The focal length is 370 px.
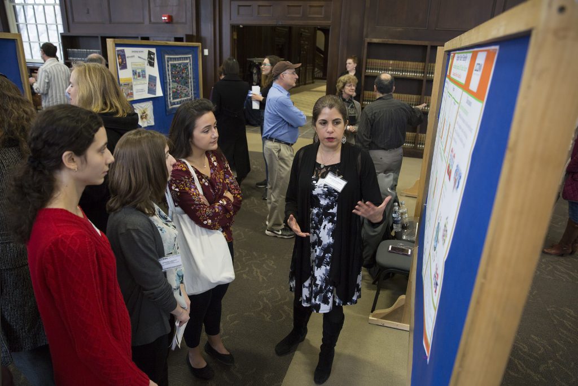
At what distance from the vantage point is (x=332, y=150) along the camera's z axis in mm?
1919

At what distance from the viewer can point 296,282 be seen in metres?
2.08

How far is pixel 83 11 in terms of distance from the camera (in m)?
8.62

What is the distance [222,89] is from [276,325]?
9.63ft

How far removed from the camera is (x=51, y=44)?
16.6 ft

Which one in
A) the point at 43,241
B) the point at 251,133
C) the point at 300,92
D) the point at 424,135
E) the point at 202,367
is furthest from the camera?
the point at 300,92

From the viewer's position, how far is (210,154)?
2037 mm

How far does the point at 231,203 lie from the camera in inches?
77.7

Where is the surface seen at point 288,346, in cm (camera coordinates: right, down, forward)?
(-1, 99, 239)

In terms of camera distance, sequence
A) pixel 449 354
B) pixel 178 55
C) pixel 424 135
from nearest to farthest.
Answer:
pixel 449 354 → pixel 178 55 → pixel 424 135

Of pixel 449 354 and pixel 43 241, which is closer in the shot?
pixel 449 354

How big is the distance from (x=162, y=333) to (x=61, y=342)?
0.49 meters

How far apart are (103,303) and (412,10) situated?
714 cm

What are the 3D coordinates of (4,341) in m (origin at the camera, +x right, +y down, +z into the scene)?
(-1.13, 0.59, 1.47)

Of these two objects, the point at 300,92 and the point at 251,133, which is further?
the point at 300,92

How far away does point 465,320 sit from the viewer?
0.55 metres

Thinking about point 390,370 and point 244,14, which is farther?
point 244,14

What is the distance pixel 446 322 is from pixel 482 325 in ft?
0.71

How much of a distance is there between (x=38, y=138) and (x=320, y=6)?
7.16m

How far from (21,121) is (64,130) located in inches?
23.1

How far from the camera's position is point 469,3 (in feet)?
21.0

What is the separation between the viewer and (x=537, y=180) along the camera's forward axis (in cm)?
42

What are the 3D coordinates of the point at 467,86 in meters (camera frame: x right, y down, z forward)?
(0.40, -0.24, 0.82)
